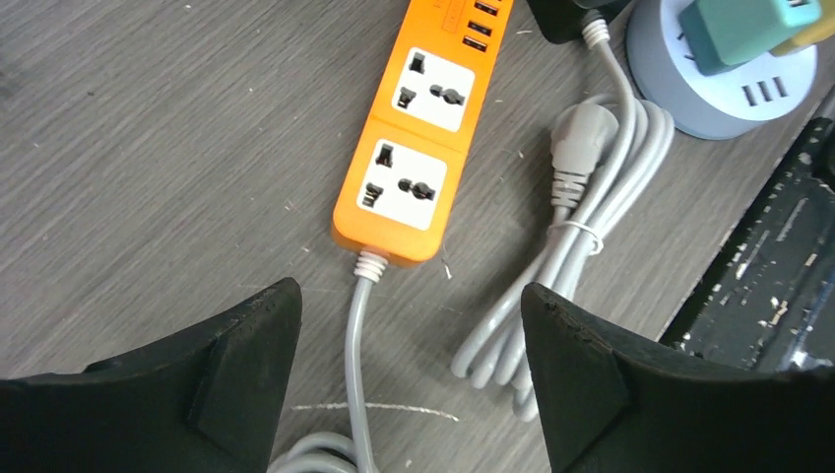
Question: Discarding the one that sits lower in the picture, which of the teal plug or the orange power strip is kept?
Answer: the teal plug

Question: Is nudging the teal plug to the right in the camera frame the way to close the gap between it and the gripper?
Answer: no

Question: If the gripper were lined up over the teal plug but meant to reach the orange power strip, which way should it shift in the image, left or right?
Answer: left

